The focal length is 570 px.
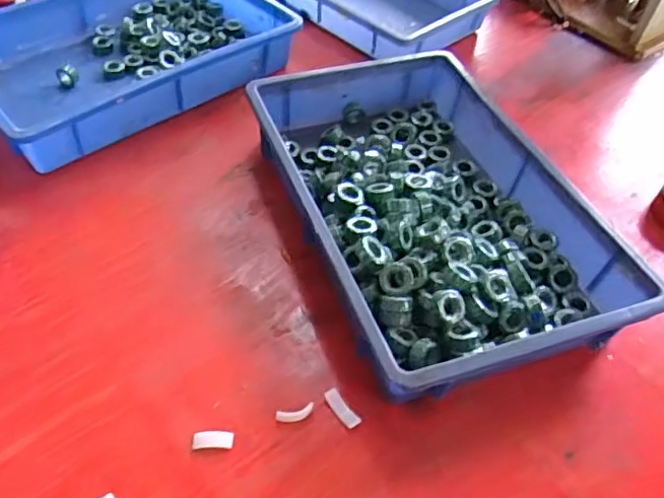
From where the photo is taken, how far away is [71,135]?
2.154 ft

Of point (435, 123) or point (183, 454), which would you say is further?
point (435, 123)

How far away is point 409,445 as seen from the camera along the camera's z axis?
20.16 inches

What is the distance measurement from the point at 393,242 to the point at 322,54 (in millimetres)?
463

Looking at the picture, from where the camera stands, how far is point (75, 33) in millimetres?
853

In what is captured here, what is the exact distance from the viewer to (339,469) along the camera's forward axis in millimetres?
486

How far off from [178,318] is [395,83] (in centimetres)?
43.8

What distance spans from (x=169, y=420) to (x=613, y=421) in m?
0.405

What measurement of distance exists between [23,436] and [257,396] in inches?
8.01

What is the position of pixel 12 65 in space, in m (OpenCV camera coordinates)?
(-0.471, -0.271, 0.803)

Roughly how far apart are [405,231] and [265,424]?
230mm

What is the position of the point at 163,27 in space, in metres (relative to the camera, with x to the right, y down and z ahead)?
(-0.256, -0.337, 0.843)

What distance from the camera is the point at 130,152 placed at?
737 millimetres

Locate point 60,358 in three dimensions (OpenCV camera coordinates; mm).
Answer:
(-262, 106, 533)

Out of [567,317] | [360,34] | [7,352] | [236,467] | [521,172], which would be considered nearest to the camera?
[236,467]

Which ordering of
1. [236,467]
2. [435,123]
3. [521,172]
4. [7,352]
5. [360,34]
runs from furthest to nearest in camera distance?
[360,34]
[435,123]
[521,172]
[7,352]
[236,467]

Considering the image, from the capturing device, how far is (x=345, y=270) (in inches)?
20.62

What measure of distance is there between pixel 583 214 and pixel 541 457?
255mm

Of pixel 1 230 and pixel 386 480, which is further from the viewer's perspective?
pixel 1 230

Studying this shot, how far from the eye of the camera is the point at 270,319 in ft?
1.879

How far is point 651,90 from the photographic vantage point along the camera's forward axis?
1064 mm

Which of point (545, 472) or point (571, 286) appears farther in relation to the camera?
point (571, 286)

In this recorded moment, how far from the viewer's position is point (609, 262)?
59.4 centimetres
